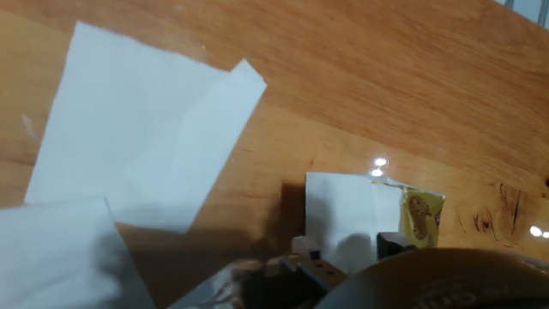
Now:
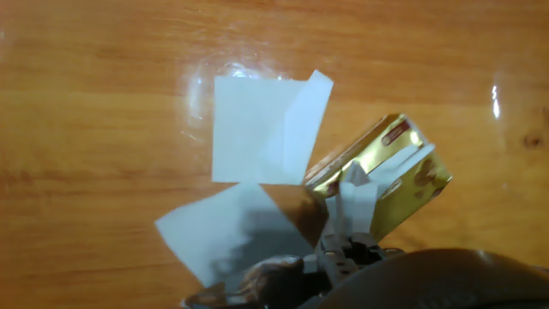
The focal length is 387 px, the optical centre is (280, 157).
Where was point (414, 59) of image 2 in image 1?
[374, 79]
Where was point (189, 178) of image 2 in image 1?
out of view
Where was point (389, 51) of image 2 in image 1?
[346, 58]
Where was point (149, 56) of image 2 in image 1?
out of view
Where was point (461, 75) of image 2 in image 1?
[423, 118]
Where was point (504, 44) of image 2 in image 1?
[475, 95]
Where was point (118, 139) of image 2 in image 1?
out of view
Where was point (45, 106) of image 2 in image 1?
out of view
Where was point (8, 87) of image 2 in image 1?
out of view
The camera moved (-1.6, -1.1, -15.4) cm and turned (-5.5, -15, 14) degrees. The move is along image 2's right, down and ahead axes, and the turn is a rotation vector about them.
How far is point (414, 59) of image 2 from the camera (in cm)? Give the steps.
Same point in image 1: (374, 79)
Lens distortion: small
Corrected for the turn = (374, 79) rotated by (5.5, 15, -14) degrees = (464, -7)
Shift in y = -7 - 59 = -66 px
Pixels from centre = -7 - 157 = -164 px
Depth = (focal length × move down - pixels from centre × move ahead) / shift = (387 × (-1.1) - (-164) × (-15.4)) / (-66) = (-425.7 - 2525.6) / (-66) = -2951.3 / (-66) = 44.7 cm
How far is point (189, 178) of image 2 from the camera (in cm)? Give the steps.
Same point in image 1: out of view, so can't triangulate
Depth by eye ≈ 42.1 cm
